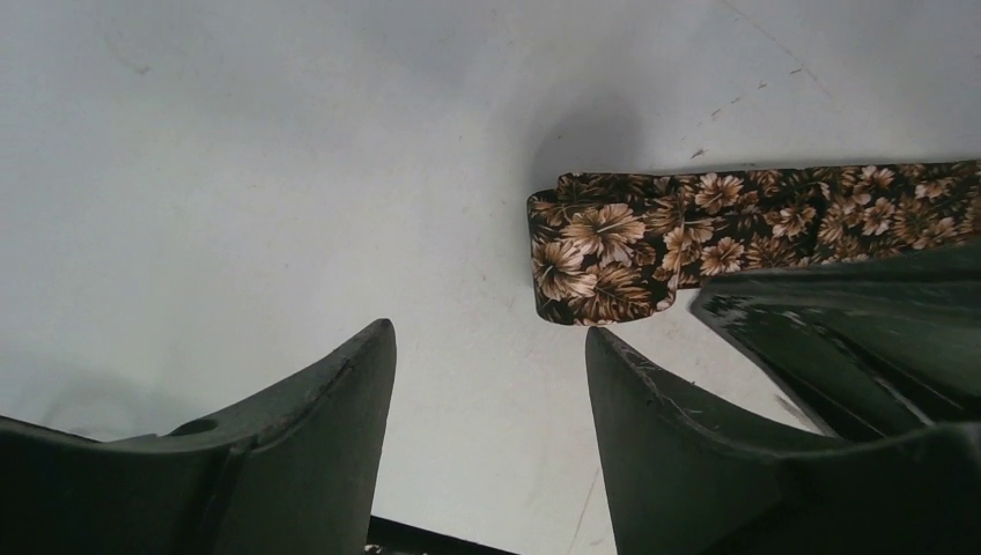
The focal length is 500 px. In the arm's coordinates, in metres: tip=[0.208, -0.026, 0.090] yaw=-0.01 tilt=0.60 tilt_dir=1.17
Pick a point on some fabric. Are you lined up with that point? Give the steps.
Fabric: at (639, 236)
Going straight down, the gripper lands at: (441, 260)
Gap right in the image ≈ 0.071 m
Gap up in the image ≈ 0.018 m
Image right, in the arm's axes = (cos(yaw), sin(yaw)) = (cos(-0.01), sin(-0.01)) = (1.000, -0.010)
Image up, in the arm's axes = (-sin(yaw), cos(yaw)) = (0.010, 1.000)
Move = gap right × image right + gap up × image up = 0.071 × (1.000, -0.010) + 0.018 × (0.010, 1.000) = (0.071, 0.017) m
Goal = tip + move = (0.208, -0.026) + (0.071, 0.017) = (0.279, -0.009) m
Length of the move = √(0.071² + 0.017²) = 0.073 m
Lined up (within 0.02 m)? 0.073 ≥ 0.02, so no
